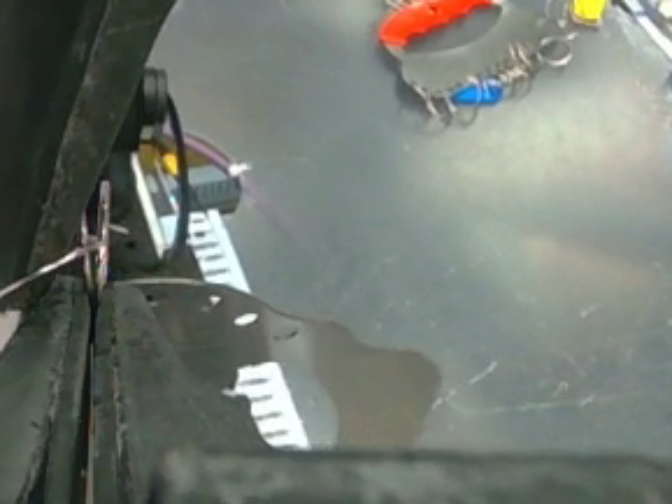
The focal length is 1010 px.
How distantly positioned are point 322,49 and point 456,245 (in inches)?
7.59

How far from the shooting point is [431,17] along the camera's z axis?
78.1cm

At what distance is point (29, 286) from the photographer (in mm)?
130

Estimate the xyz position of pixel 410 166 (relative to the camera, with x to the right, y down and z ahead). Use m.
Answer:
(0.046, -0.059, 0.701)

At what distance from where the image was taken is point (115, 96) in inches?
4.55

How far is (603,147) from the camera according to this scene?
0.74 m

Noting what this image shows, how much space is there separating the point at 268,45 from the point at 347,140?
0.11 metres

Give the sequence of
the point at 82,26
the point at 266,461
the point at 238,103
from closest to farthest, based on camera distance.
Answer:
the point at 266,461 → the point at 82,26 → the point at 238,103

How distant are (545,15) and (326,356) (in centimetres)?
37.1

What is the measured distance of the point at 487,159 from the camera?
0.72m

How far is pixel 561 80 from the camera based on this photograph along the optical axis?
781 millimetres

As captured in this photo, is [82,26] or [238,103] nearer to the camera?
[82,26]

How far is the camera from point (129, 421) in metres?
0.09

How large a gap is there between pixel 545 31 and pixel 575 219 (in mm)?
183

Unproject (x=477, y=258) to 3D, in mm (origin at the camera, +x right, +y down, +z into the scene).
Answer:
(83, 3, 662)

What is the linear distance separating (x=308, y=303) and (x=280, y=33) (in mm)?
246

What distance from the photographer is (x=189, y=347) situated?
0.58 metres

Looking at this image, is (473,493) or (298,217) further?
(298,217)

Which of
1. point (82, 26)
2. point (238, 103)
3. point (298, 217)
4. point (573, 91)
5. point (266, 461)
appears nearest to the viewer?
point (266, 461)

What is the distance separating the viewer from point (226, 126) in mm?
694

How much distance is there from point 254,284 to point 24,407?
52.7 centimetres

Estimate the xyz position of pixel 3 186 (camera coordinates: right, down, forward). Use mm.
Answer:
(-43, -8, 126)

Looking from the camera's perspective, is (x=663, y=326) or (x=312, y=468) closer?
(x=312, y=468)
